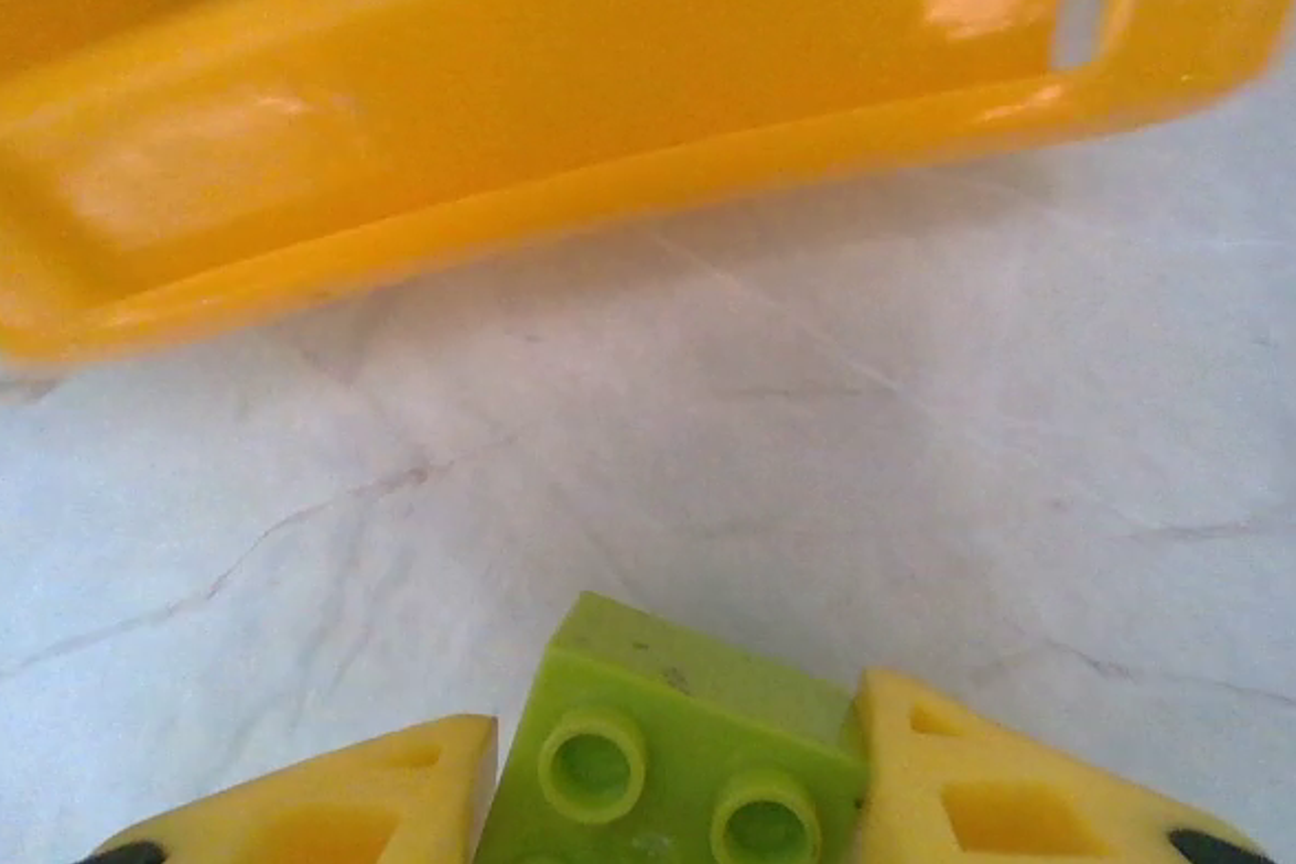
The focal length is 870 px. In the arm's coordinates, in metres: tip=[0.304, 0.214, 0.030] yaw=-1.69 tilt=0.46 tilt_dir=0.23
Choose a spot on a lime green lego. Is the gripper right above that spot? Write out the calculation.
Lime green lego: pixel (673, 768)
Spot straight below the gripper: (653, 743)
Error right in the picture: about 0.004 m
Error up in the picture: about 0.005 m, ignoring height (the point only appears below the landing spot because of the viewpoint)
Picture right, in the arm's axes = (cos(yaw), sin(yaw)) = (cos(-1.69), sin(-1.69)) = (-0.119, -0.993)
Picture up, in the arm's axes = (-sin(yaw), cos(yaw)) = (0.993, -0.119)
Move = error right * picture right + error up * picture up = 0.004 * (-0.119, -0.993) + 0.005 * (0.993, -0.119) = (0.004, -0.005) m
Target = tip + move = (0.304, 0.214) + (0.004, -0.005) = (0.308, 0.209) m
Distance to move = sqrt(0.004^2 + (-0.005)^2) = 0.006 m
Lined up (within 0.02 m)? 0.006 < 0.02, so yes
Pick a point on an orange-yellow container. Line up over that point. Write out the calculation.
Orange-yellow container: pixel (607, 84)
Spot straight below the gripper: (653, 743)
Error right in the picture: about 0.002 m
Error up in the picture: about 0.061 m
Picture right, in the arm's axes = (cos(yaw), sin(yaw)) = (cos(-1.69), sin(-1.69)) = (-0.119, -0.993)
Picture up, in the arm's axes = (-sin(yaw), cos(yaw)) = (0.993, -0.119)
Move = error right * picture right + error up * picture up = 0.002 * (-0.119, -0.993) + 0.061 * (0.993, -0.119) = (0.060, -0.009) m
Target = tip + move = (0.304, 0.214) + (0.060, -0.009) = (0.364, 0.205) m
Distance to move = sqrt(0.060^2 + (-0.009)^2) = 0.061 m
Lined up already (within 0.02 m)? 0.061 >= 0.02, so no
